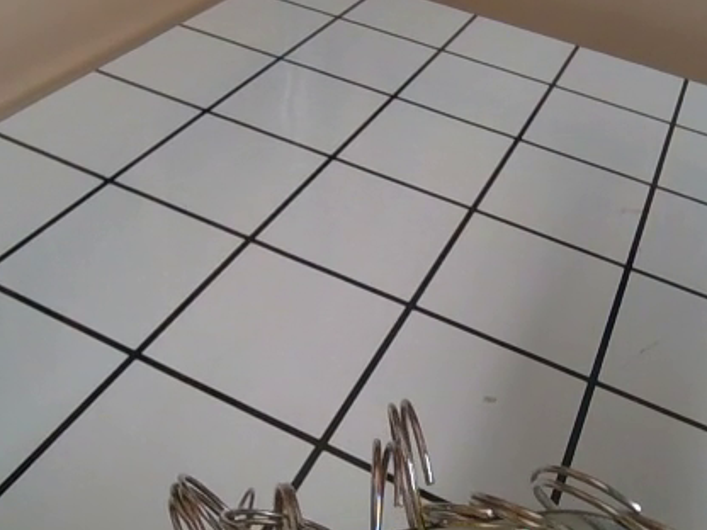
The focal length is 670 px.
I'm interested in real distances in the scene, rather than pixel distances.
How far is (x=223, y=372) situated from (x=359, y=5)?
0.45 meters

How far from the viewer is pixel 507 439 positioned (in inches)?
11.78

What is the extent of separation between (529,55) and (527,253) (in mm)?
277

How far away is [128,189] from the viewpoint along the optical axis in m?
0.41

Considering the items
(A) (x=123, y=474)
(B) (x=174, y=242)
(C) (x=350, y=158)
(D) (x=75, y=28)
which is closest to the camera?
(A) (x=123, y=474)

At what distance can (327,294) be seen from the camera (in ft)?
1.18

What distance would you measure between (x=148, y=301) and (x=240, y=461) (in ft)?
0.35

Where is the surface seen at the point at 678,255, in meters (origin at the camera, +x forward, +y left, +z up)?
(0.413, -0.202, 0.006)

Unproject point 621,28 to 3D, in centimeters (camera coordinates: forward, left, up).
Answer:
(65.5, -25.6, 22.5)

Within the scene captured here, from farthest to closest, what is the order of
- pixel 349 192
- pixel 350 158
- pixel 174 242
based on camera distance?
pixel 350 158, pixel 349 192, pixel 174 242

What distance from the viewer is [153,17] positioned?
0.59m

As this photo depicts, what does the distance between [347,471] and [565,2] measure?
556 millimetres

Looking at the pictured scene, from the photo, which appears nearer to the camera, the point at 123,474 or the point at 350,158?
the point at 123,474

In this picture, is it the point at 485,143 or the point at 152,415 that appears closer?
the point at 152,415

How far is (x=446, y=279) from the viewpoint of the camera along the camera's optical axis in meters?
0.38

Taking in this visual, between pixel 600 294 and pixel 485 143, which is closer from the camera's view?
pixel 600 294

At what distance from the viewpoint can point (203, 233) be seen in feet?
1.27

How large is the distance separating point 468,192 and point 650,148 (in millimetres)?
166

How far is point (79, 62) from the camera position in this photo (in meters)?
0.54

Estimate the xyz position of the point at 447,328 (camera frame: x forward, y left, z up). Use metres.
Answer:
(0.348, -0.049, -0.033)

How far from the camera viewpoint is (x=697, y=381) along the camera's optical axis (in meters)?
0.34

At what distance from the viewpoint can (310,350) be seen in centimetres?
32.8

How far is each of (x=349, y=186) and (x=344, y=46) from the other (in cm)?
19.7
